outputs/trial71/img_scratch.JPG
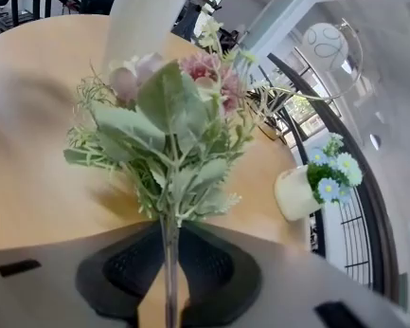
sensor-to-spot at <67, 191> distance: 8.5 cm.
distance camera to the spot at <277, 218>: 26.9 cm.
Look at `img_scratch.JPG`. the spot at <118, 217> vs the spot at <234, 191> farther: The spot at <234, 191>.
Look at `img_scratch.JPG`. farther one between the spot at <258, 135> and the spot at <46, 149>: The spot at <258, 135>.
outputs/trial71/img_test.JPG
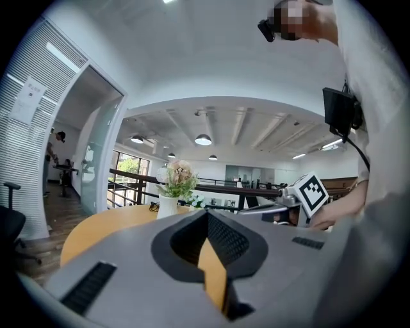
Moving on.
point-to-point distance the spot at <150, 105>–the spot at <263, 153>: 626.3 cm.
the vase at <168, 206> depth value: 30.2 cm.
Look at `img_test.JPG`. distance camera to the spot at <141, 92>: 137.3 cm.
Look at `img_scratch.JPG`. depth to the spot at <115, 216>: 10.7 cm.
